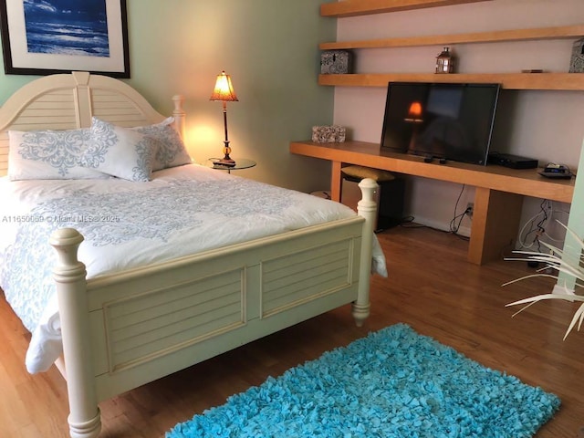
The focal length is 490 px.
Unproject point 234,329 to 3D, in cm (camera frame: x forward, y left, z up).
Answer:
(208, 24, -47)

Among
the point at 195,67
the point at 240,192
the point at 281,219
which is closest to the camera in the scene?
the point at 281,219

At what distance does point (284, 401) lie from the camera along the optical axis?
6.43 ft

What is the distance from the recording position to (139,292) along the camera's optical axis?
1744mm

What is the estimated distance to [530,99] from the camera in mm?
3652

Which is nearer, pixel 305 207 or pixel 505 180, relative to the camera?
pixel 305 207

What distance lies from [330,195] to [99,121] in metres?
2.44

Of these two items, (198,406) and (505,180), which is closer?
(198,406)

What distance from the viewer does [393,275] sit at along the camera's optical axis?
11.1 ft

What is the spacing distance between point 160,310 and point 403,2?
3.37 meters

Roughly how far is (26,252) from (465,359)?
201 cm

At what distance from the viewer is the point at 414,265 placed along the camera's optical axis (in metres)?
3.57

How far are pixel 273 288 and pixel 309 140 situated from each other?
3.02m

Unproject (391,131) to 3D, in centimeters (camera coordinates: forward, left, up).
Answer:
(432, -87, 76)

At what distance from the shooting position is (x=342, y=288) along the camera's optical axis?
252 cm

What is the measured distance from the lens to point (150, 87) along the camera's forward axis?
3.78 meters

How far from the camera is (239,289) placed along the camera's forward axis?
2068mm

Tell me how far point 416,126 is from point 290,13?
159 cm

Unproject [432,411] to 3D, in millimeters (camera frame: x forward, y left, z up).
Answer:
(1930, -552, -752)

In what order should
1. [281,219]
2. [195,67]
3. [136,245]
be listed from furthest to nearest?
[195,67] → [281,219] → [136,245]

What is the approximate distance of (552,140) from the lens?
359 centimetres

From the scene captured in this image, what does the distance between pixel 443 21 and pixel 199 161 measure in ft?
7.71

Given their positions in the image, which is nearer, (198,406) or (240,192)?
(198,406)
